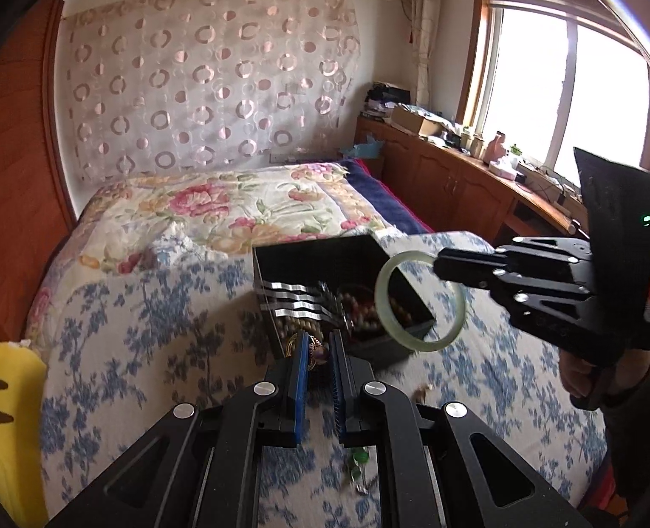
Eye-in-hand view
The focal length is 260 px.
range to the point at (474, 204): 1.279 meters
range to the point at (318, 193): 1.148 meters
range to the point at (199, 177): 1.149 meters
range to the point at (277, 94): 1.666 meters
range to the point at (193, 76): 1.309 meters
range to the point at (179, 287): 0.262 meters
